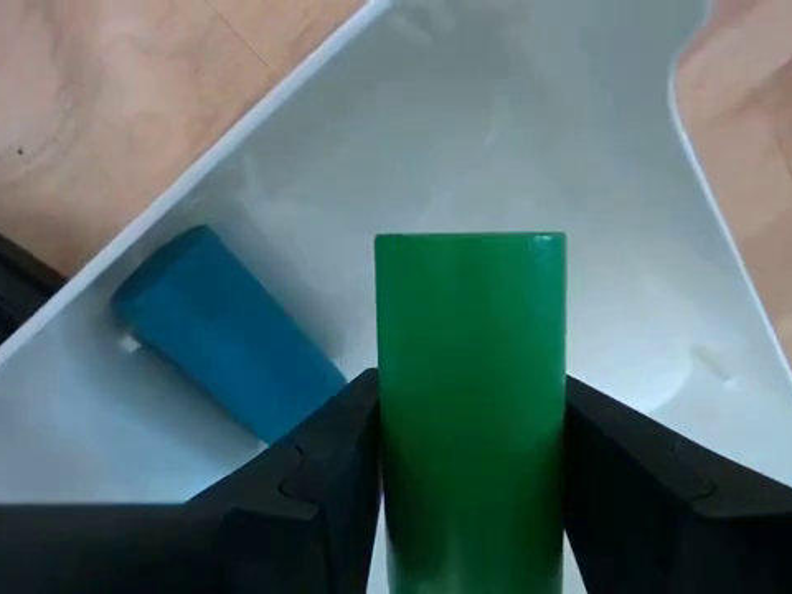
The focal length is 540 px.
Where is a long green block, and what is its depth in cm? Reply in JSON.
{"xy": [469, 363], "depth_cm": 7.1}
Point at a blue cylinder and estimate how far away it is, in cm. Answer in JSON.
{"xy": [223, 350], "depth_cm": 13.6}
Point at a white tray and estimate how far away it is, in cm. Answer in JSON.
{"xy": [733, 332], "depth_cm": 18.7}
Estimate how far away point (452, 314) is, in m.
0.07
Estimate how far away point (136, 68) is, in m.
0.13
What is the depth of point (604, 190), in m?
0.16
